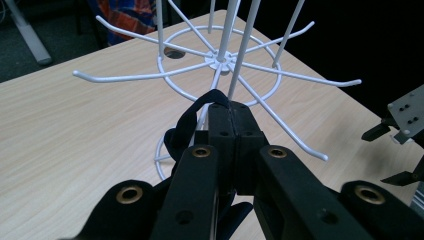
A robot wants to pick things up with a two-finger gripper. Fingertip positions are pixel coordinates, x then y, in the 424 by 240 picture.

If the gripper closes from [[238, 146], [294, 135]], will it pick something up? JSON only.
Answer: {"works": true}

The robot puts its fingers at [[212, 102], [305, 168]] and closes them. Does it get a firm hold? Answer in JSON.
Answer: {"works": true}

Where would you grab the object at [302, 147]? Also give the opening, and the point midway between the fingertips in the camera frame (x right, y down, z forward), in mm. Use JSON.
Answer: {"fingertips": [[247, 142], [275, 129]], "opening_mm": 29, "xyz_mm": [40, 12, 172]}

